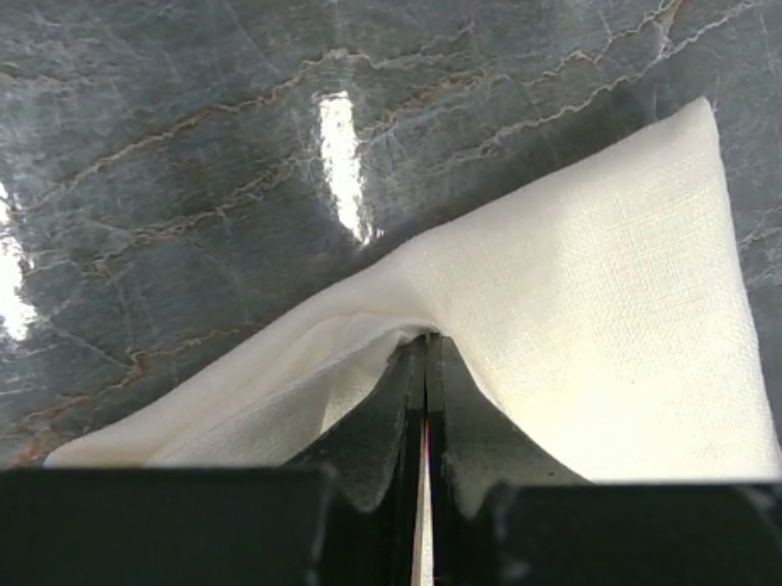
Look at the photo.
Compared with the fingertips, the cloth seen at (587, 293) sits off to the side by 3.9 centimetres right.
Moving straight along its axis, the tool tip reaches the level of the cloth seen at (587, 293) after 1.8 centimetres.
